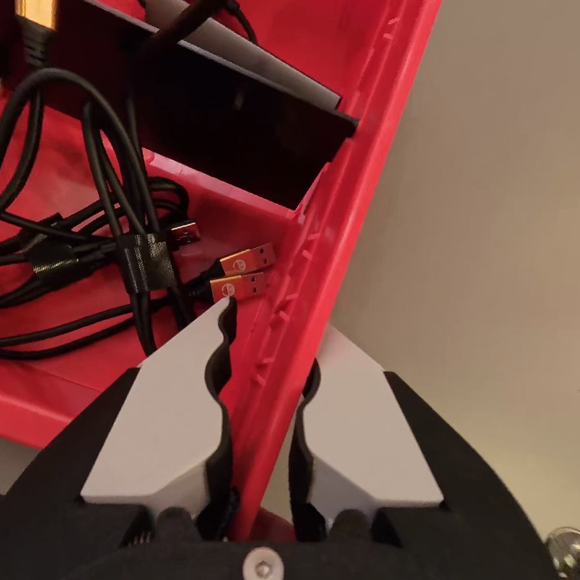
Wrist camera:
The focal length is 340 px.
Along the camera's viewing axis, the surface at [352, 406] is 8.1 centimeters out.
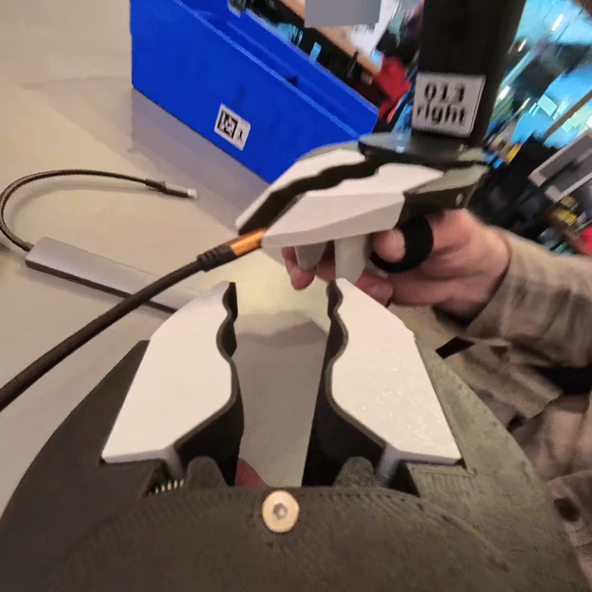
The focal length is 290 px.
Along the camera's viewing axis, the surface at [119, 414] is 6.6 centimeters out.
